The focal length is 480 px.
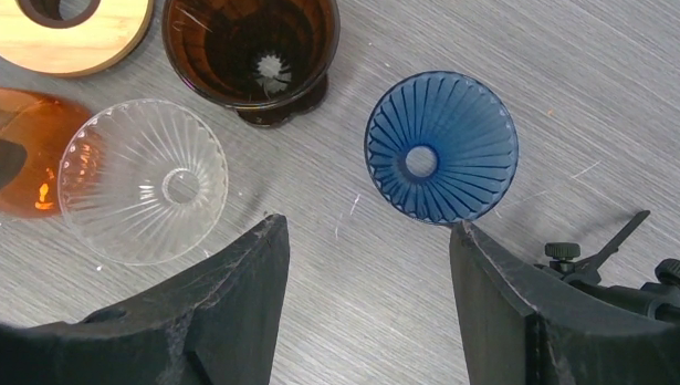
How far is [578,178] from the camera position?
0.366 metres

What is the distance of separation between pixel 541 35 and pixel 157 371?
39.2 cm

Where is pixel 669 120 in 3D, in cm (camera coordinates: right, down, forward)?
(27.1, -5.9, 36.9)

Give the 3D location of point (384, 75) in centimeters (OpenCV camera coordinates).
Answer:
(3.5, -9.1, 37.0)

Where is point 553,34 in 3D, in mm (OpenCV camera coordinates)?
(175, -129, 373)

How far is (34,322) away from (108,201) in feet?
0.364

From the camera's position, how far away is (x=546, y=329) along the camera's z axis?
6.6 cm

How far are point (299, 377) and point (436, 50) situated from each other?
0.270 metres

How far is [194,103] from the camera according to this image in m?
0.369

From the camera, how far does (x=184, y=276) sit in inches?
4.02

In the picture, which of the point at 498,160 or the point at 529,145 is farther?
the point at 529,145

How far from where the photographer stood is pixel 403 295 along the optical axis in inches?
14.16

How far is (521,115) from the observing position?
0.369 m

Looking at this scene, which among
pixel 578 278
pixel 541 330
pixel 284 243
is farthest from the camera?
pixel 578 278

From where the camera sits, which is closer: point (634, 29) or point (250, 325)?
point (250, 325)

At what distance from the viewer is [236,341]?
9.8 centimetres

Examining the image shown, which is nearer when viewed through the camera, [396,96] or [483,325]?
[483,325]

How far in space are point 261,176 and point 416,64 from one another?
0.487 ft

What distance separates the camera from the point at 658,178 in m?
0.366

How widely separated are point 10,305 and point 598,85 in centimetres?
47.4

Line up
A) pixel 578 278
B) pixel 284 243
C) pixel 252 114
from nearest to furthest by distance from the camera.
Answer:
pixel 284 243 < pixel 578 278 < pixel 252 114

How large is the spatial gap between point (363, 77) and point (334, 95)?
1.05 inches

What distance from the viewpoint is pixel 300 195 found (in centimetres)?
36.4
